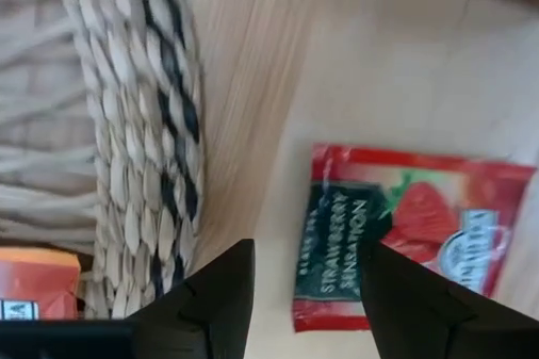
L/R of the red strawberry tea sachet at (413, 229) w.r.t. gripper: right
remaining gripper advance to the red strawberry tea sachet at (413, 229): 8 millimetres
